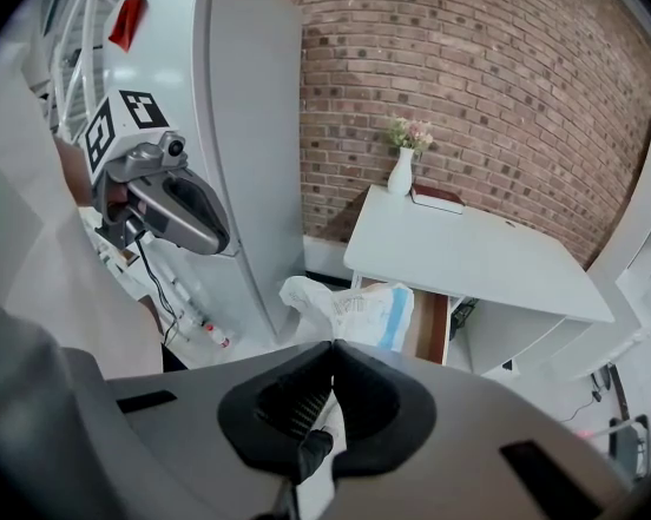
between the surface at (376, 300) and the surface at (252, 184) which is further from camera surface at (252, 184)
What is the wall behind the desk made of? Reddish-brown brick
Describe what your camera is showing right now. A black gripper at the bottom of the view is holding a white plastic bag with a light blue stripe, near an open drawer of a white desk. On the desk are a white vase of flowers and what looks like a dark red book, with a brick wall behind. On the left is a tall white cabinet-like object, along with someone in white and a grey handheld device with black-and-white square markers on it.
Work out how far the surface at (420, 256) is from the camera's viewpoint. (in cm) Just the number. 44.3
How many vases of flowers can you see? One
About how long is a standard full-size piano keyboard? About 1.2 metres (4 feet)
